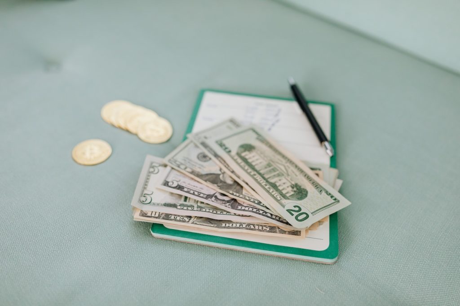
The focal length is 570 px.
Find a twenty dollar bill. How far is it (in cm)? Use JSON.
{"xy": [278, 177], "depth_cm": 54.7}
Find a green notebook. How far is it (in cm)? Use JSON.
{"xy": [289, 138], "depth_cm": 60.0}
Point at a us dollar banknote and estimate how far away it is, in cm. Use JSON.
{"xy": [216, 224], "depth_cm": 51.1}
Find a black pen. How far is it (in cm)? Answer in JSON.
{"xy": [310, 117], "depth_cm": 60.7}
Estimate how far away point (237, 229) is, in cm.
50.4
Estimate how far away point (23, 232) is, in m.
0.520
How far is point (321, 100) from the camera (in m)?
0.645
